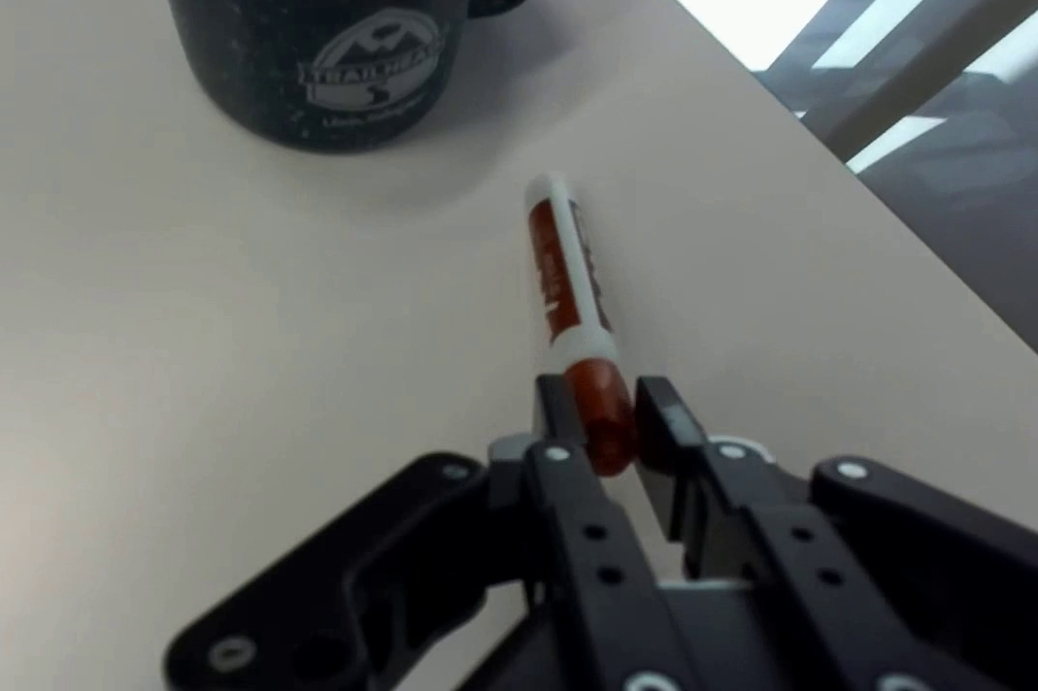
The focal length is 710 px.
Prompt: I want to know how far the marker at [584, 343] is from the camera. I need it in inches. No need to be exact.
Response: Approximately 7 in

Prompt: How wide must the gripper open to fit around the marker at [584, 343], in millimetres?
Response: Approximately 16 mm

